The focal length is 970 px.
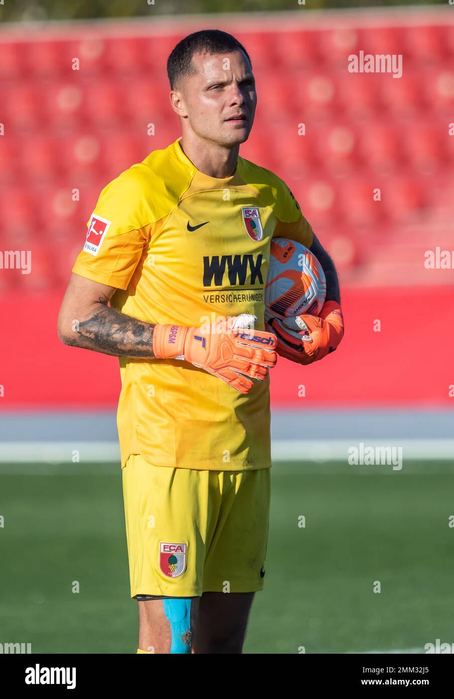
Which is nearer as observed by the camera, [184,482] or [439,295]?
[184,482]

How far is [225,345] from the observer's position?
3031mm

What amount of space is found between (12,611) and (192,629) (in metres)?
2.34

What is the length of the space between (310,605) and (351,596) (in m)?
0.28

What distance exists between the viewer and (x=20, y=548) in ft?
20.6

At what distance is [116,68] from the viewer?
15.0 metres

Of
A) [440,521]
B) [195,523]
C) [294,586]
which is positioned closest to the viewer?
[195,523]

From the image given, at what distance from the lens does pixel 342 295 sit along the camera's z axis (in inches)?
456

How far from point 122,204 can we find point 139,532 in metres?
1.04

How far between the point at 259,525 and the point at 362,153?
39.3 feet

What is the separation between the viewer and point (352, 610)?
16.6ft

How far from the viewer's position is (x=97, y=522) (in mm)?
6848

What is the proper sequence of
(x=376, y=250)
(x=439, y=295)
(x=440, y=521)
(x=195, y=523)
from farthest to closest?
(x=376, y=250) → (x=439, y=295) → (x=440, y=521) → (x=195, y=523)

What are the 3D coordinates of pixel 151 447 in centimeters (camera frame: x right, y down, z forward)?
(-24, 31, 310)

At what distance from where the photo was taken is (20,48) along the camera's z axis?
14883 mm

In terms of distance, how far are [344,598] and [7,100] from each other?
11730mm

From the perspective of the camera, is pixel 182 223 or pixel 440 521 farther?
pixel 440 521

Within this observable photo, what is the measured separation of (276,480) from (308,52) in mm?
8837

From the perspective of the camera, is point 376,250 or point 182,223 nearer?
point 182,223

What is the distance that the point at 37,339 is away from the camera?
1144 centimetres

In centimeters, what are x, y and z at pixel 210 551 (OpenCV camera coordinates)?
(-6, 67, 319)

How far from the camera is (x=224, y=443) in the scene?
10.3 feet

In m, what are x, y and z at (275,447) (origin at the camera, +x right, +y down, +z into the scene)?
(0.47, 0.93, 9.19)
